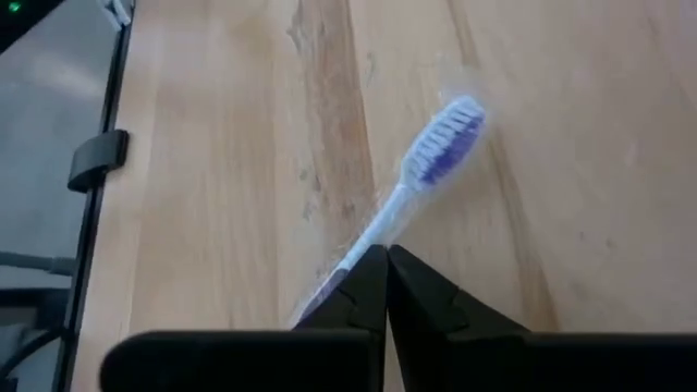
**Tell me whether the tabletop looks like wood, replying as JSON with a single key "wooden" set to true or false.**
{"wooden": true}

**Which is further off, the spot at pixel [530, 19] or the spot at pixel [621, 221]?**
the spot at pixel [530, 19]

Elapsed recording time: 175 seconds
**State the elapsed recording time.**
175 seconds

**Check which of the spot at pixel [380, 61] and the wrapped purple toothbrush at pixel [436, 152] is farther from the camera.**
the spot at pixel [380, 61]

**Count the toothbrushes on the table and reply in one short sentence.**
There is one toothbrush on the table.

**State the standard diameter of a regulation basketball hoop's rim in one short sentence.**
A regulation basketball rim is 18 inches (about 46 cm) in diameter.

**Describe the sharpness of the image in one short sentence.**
The image is somewhat soft and slightly blurry.

